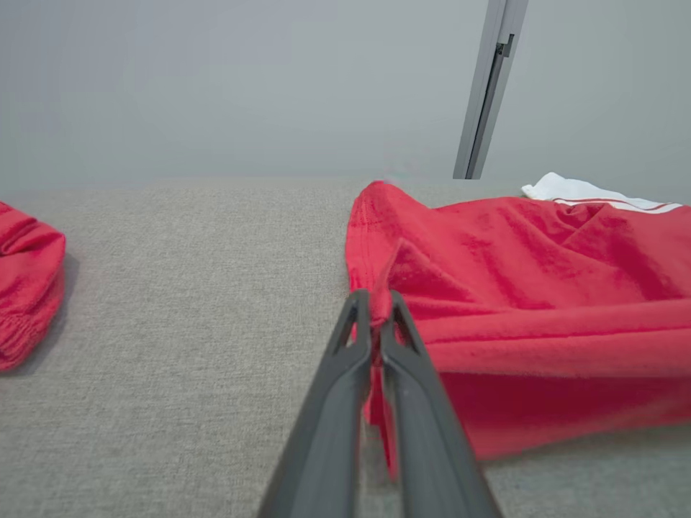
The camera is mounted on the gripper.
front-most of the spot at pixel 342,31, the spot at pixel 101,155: The spot at pixel 342,31
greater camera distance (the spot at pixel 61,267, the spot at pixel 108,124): The spot at pixel 108,124
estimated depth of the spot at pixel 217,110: 62.3 centimetres
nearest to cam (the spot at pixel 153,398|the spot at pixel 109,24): The spot at pixel 153,398
